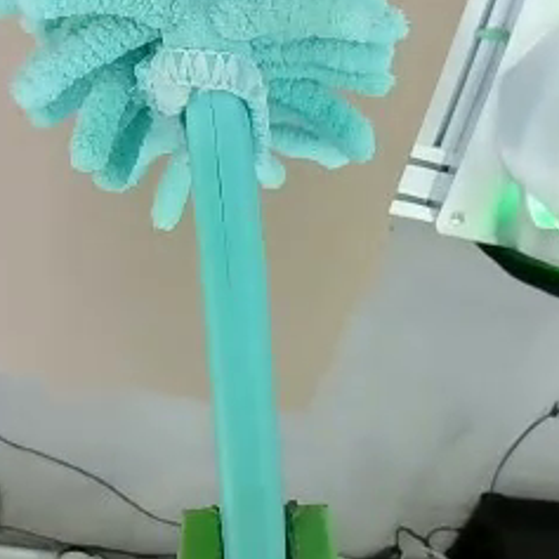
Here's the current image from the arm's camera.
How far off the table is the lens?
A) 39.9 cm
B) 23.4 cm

A) 39.9 cm

